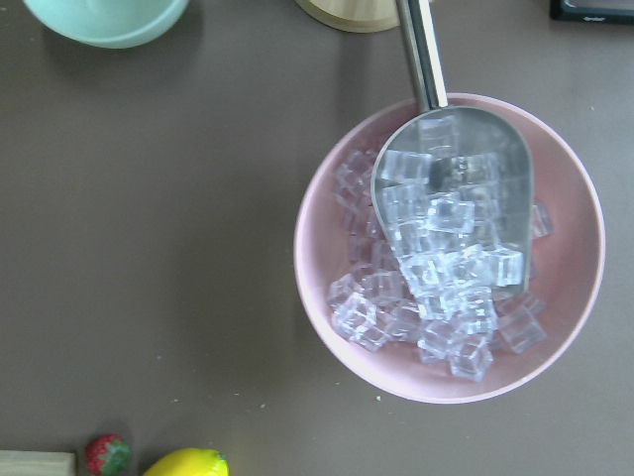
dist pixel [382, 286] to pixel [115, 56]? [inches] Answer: roughly 11.6 inches
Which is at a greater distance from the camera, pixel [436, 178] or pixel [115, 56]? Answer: pixel [115, 56]
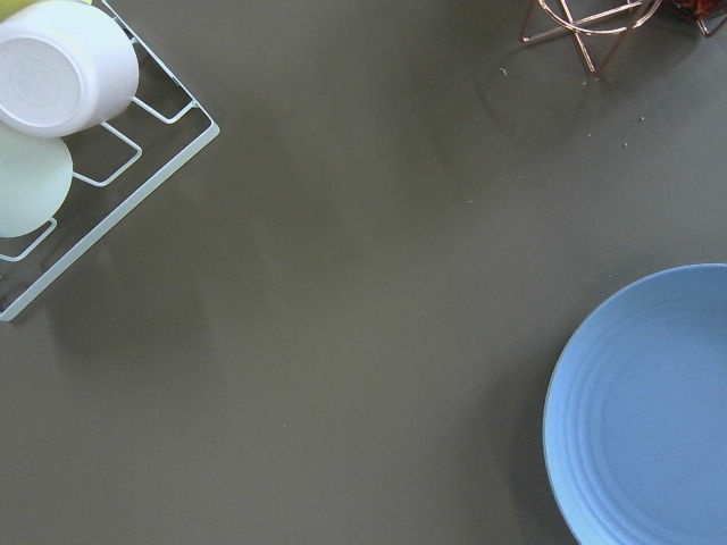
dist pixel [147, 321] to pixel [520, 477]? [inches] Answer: roughly 11.7 inches
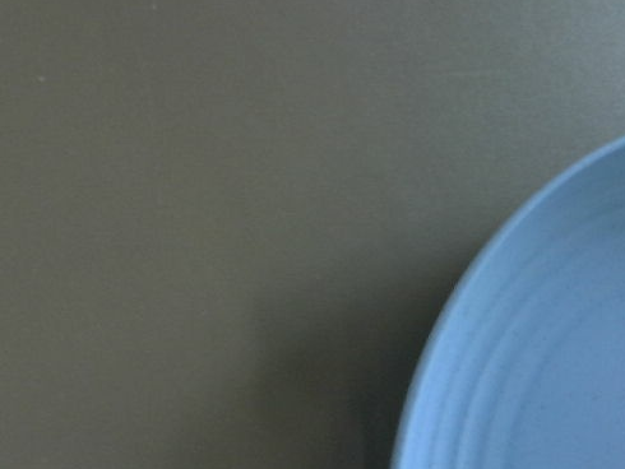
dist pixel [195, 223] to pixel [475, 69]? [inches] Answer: roughly 3.8 inches
